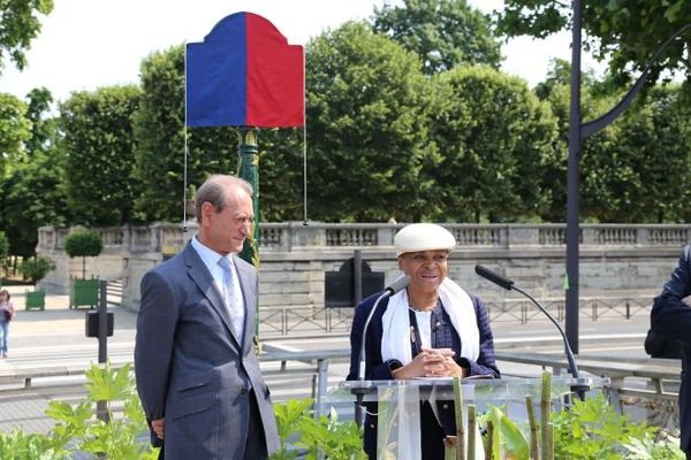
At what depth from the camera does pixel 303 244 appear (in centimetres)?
2803

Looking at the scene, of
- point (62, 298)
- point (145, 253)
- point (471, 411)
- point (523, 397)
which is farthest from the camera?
point (62, 298)

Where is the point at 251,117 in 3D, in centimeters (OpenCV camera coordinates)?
(-70, -84, 636)

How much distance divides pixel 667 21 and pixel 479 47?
4195cm

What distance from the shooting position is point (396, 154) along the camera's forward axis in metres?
34.0

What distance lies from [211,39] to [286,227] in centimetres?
2152

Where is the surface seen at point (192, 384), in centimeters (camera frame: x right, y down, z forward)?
(-58, 59, 327)

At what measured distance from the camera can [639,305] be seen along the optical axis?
31078 millimetres

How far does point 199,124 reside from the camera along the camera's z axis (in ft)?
21.4

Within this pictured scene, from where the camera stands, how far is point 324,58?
3503 cm

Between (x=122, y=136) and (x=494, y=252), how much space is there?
2005 centimetres

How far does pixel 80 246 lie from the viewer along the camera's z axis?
39.4m

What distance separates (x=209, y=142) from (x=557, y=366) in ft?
91.0

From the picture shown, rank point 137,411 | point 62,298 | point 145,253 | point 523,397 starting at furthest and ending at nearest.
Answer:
1. point 62,298
2. point 145,253
3. point 137,411
4. point 523,397

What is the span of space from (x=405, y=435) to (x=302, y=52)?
4.30 m

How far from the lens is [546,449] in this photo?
2527mm

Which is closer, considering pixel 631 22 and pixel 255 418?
pixel 255 418

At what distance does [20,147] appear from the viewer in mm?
25484

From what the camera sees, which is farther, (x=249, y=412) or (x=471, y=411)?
(x=249, y=412)

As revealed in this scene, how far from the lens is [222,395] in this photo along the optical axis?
3297 mm

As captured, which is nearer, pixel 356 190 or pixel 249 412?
pixel 249 412

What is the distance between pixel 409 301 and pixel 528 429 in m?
0.84

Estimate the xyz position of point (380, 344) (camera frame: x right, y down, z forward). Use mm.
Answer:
(140, 457, 3400)
